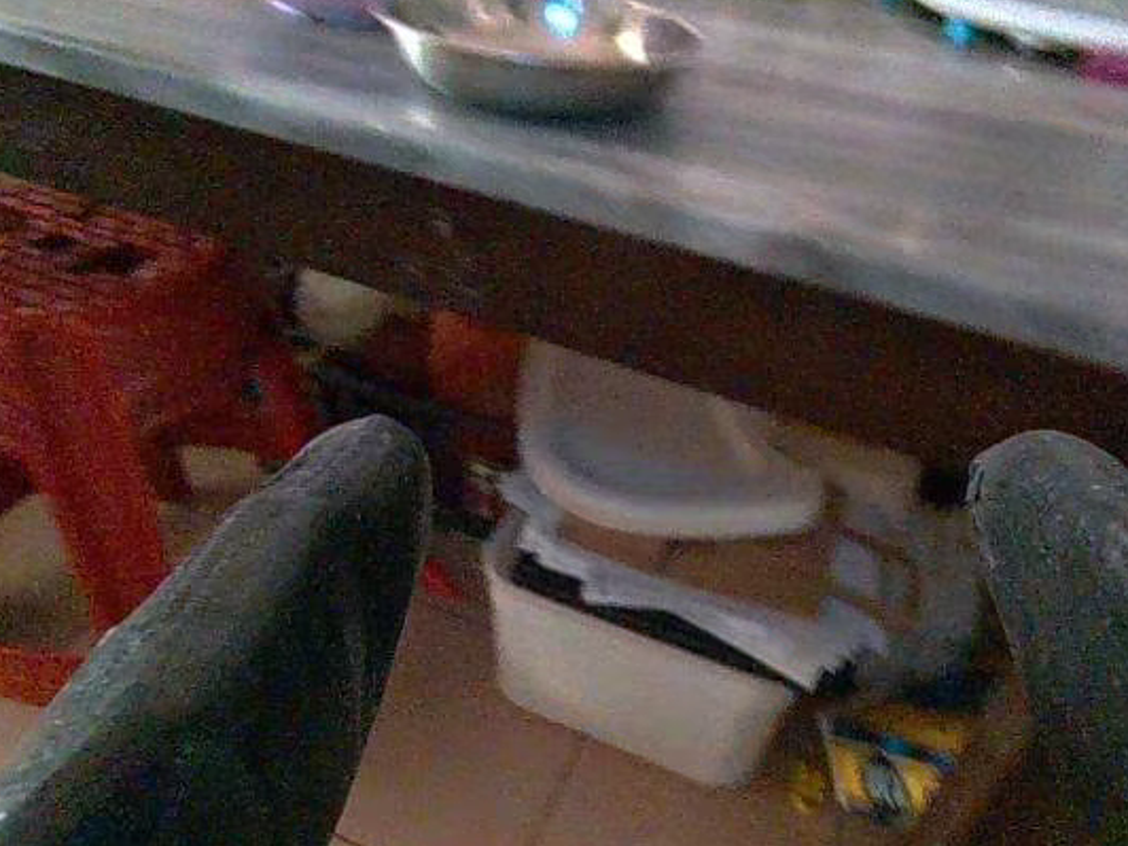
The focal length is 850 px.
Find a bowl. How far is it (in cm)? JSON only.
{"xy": [605, 39], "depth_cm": 39.1}
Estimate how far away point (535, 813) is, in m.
0.838
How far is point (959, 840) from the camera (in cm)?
46.4
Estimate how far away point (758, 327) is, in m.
0.321
